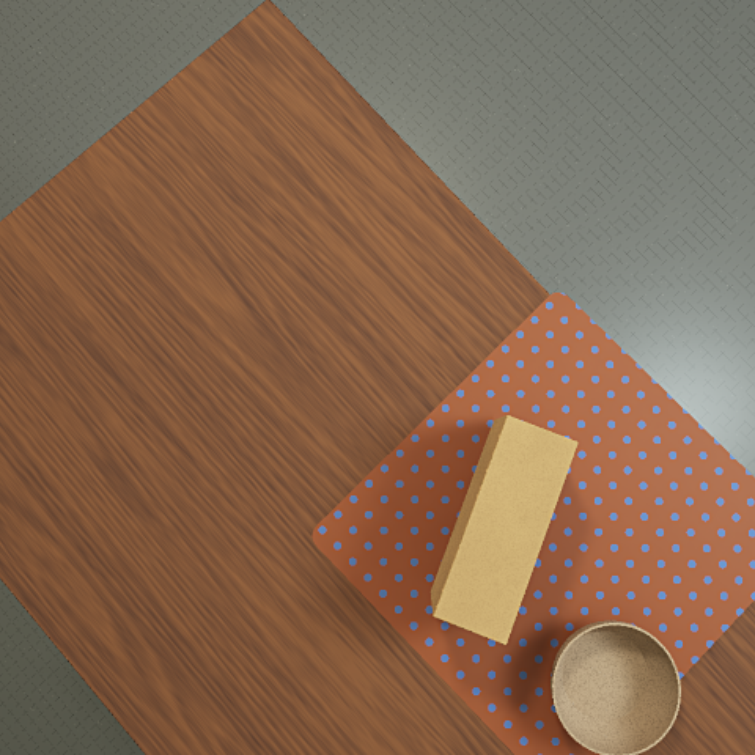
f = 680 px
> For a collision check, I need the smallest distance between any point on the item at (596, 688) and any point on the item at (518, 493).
3.0 in
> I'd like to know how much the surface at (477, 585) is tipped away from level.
0°
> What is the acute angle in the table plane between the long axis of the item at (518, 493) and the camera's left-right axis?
69°
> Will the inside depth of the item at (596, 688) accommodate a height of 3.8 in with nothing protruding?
no
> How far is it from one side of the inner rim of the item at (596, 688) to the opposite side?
5.4 in
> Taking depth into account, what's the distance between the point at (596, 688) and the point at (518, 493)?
11.2 in
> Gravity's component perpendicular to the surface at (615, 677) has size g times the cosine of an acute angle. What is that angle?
0°
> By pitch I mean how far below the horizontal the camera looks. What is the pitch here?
83°
